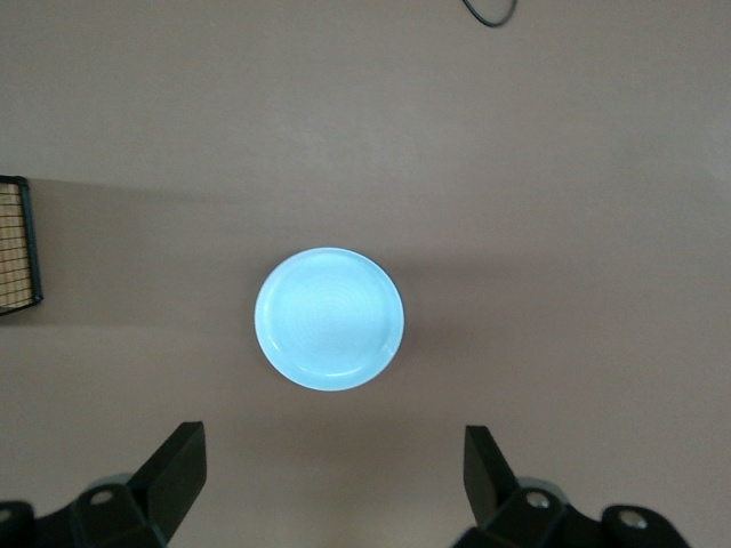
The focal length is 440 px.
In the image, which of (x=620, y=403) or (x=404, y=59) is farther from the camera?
(x=620, y=403)

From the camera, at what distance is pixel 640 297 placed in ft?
1.879

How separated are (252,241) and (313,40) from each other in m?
0.250

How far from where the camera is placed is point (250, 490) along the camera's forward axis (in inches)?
23.96

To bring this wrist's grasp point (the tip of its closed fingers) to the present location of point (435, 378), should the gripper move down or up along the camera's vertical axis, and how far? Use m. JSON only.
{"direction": "down", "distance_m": 0.077}

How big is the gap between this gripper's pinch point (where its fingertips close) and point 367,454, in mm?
477

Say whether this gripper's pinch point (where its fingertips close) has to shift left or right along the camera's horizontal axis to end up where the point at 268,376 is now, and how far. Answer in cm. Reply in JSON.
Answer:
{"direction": "left", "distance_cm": 12.1}

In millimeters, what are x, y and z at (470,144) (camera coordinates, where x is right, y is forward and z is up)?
(124, 539, 161)

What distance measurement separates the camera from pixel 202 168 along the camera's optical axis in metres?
0.539

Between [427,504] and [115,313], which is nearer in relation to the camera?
[115,313]

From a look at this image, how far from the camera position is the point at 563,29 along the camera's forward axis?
518mm

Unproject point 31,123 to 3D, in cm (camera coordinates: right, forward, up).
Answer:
(-40.5, 52.7, 18.3)

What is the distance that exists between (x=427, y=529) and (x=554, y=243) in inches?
17.03

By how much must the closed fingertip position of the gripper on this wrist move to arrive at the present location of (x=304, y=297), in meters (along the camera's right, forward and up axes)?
(-0.071, 0.400, 0.032)

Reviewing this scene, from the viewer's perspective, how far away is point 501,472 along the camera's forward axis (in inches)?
4.59

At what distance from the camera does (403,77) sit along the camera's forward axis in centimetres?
52.5

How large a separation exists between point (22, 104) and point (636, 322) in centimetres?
81.4

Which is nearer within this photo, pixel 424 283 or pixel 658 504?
pixel 424 283

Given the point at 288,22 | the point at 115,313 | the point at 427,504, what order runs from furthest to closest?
the point at 427,504 > the point at 115,313 > the point at 288,22

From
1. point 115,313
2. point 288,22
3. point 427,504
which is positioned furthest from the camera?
point 427,504

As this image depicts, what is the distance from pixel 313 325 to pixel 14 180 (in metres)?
0.394

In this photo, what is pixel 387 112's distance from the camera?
531mm

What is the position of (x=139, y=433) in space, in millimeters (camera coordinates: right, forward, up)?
(-309, 593, -213)

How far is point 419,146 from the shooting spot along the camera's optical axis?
538 millimetres

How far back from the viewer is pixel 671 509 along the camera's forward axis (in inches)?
24.53

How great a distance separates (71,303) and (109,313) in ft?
0.161

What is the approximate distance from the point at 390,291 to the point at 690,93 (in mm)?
438
